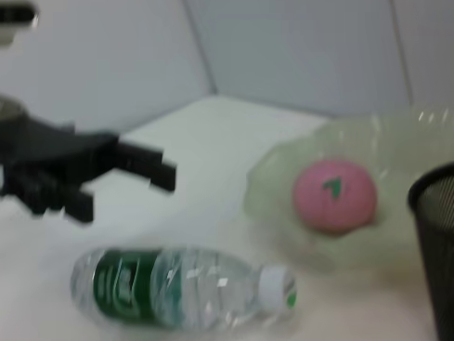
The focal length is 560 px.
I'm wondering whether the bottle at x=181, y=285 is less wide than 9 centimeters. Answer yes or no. Yes.
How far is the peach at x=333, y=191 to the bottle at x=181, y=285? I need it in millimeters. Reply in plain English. As the crow flies, the peach at x=333, y=191 to the bottle at x=181, y=285 is 147 millimeters.
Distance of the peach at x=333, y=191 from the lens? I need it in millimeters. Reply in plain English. The depth of the peach at x=333, y=191 is 453 millimeters.
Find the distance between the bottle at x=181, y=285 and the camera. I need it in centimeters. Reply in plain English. Looking through the camera, the bottle at x=181, y=285 is about 40.7 centimeters away.
